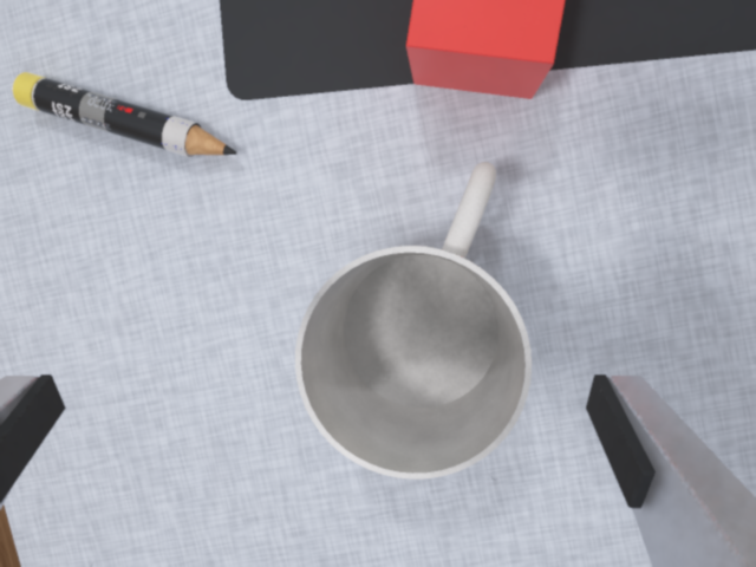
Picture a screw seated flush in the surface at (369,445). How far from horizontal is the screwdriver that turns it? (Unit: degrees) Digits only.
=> 1
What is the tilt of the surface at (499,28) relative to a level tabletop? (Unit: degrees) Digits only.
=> 0
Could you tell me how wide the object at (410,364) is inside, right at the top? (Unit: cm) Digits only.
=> 8.6
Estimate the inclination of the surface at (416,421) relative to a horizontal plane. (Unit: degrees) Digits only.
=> 86
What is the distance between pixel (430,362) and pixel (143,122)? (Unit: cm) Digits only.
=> 19.1
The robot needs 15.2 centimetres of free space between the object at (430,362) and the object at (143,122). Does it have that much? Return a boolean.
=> False
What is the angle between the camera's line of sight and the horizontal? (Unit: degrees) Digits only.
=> 81
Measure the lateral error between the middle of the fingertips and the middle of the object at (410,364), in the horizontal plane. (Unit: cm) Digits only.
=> 2.1
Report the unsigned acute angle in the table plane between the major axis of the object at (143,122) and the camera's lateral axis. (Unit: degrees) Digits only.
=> 17
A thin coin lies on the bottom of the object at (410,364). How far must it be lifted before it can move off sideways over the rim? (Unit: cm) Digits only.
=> 7.2
